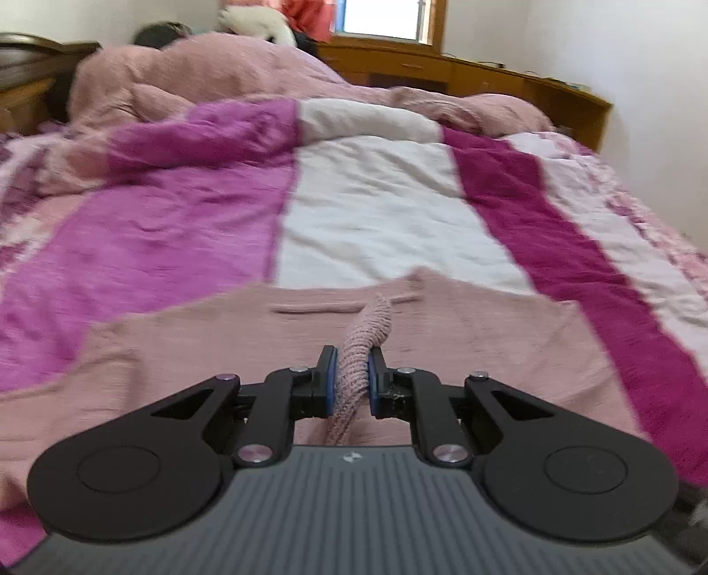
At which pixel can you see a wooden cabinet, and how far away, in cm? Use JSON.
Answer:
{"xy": [487, 75], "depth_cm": 191.6}

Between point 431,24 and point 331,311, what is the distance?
2.831 metres

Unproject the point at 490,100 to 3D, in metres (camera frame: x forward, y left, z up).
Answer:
(0.849, -0.422, 0.543)

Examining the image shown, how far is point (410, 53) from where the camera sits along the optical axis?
6.211 ft

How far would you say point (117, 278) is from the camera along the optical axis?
0.982 feet

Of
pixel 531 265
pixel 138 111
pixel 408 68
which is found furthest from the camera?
pixel 408 68

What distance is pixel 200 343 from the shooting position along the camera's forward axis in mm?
244

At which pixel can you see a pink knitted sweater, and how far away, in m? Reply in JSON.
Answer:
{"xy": [465, 354], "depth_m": 0.254}

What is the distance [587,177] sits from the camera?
1.933 ft

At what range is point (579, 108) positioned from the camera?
1631 mm

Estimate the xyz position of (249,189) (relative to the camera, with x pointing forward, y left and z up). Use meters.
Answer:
(0.485, 0.162, 0.137)

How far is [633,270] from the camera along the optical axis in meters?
0.364

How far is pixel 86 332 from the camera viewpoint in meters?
0.208

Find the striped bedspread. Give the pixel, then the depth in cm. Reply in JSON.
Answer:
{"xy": [376, 212], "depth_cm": 44.0}

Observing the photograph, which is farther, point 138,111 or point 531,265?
point 138,111

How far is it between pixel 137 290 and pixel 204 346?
127 millimetres

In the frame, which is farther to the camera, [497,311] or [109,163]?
[109,163]

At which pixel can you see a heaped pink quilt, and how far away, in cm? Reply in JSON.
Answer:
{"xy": [213, 75], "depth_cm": 79.7}

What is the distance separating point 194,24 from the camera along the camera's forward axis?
1784 millimetres

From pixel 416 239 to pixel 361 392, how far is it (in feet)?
0.957

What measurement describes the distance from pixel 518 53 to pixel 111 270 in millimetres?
3211
